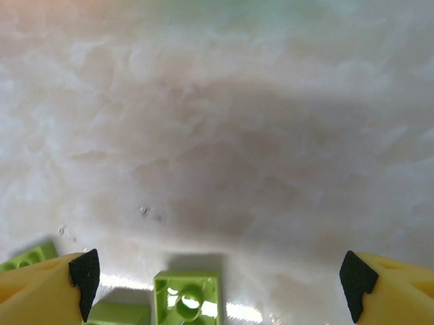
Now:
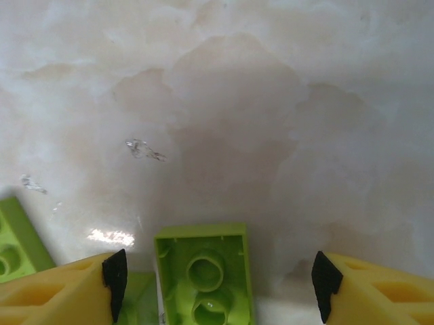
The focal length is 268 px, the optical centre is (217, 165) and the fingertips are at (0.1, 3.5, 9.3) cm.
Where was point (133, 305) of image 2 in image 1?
out of view
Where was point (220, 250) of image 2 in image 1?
[200, 290]
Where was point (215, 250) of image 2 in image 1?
[197, 290]
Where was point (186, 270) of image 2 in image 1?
[175, 304]
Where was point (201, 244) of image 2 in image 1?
[187, 285]
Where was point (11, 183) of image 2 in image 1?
[51, 232]
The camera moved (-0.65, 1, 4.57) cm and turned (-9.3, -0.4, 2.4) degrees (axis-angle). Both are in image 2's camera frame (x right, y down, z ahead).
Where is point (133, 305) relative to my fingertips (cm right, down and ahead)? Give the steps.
Match in image 1: out of view, so can't triangulate
Depth by eye ≈ 9.1 cm
Right of the camera = (x − centre x) × depth ÷ focal length = (133 − 217) × 9.1 ÷ 268 = -2.9 cm
Down from the camera = (y − centre y) × depth ÷ focal length = (305 − 165) × 9.1 ÷ 268 = 4.8 cm
From the fingertips = (right, down, depth) − fingertips = (-2.9, 4.8, 9.1) − (0.1, 3.5, 9.3) = (-3.0, 1.3, -0.2) cm
Between the fingers? maybe
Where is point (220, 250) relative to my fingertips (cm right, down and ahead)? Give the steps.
Match in image 1: (200, 290)
Lens distortion: small
Corrected for the turn = (200, 290) rotated by (9.3, 0.4, -2.4) degrees = (207, 241)
Shift in x = 207 − 220 = -13 px
Pixels from centre = 207 − 217 = -10 px
Depth = (focal length × move right − pixels from centre × move ahead) ÷ shift = (268 × (-0.65) − (-10) × 4.57) ÷ (-13) = (-174.2 − (-45.7)) ÷ (-13) = -128.5 ÷ (-13) = 9.9 cm
Right of the camera = (x − centre x) × depth ÷ focal length = (220 − 217) × 9.9 ÷ 268 = 0.1 cm
Down from the camera = (y − centre y) × depth ÷ focal length = (250 − 165) × 9.9 ÷ 268 = 3.1 cm
From the fingertips = (right, down, depth) − fingertips = (0.1, 3.1, 9.9) − (0.1, 3.5, 9.3) = (0.0, -0.4, 0.6) cm
Between the fingers? maybe
